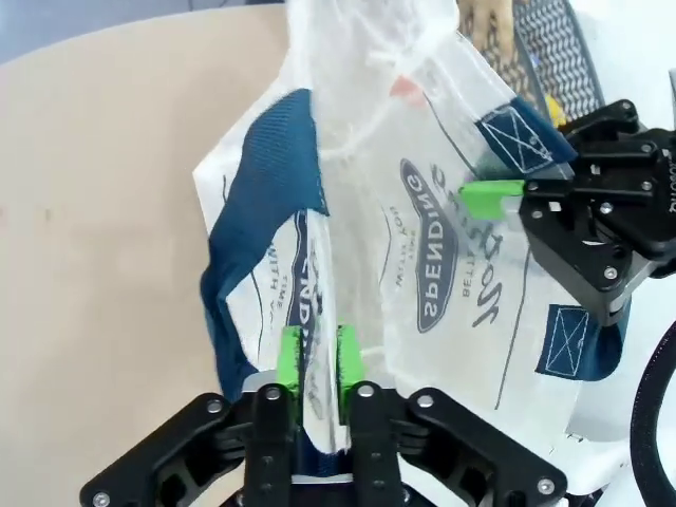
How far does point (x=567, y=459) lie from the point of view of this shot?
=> 21.7 in, roughly.
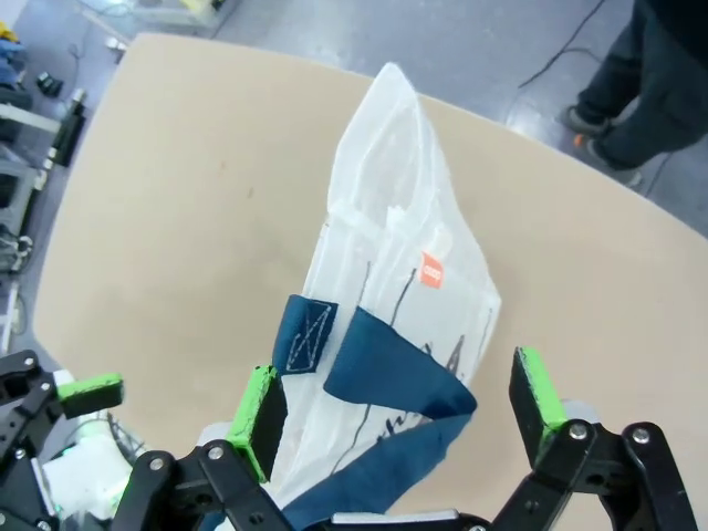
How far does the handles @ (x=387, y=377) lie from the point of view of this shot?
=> 7.7 in, roughly.
